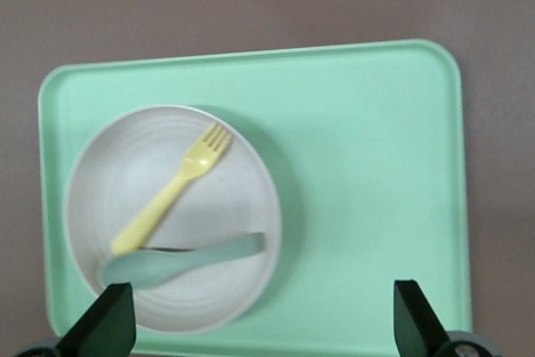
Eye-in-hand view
Would the left arm have the shorter reach to the plate near <129, 160>, if arms stood at the photo's left and right edges?
=> yes
Stitching this image onto the left end of a panorama, would the plate near <129, 160> sit nearer the stitch line than the far edge?
=> no
In the camera's view, shifting the gripper which way, left or right, would narrow the sideways gap to the spoon near <145, 268>?
=> left
